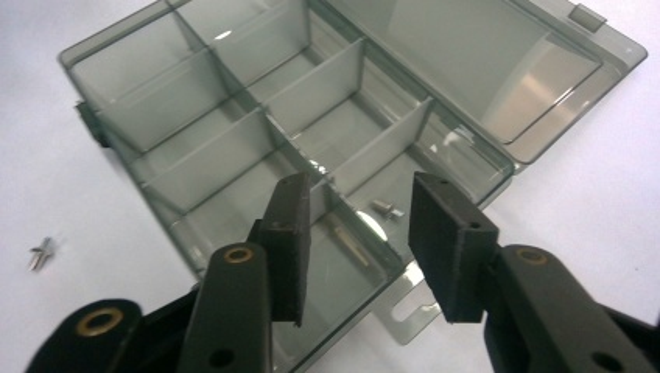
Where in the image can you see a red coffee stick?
No red coffee stick in view.

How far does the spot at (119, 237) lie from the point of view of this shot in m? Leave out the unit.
0.180

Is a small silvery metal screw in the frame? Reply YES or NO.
YES.

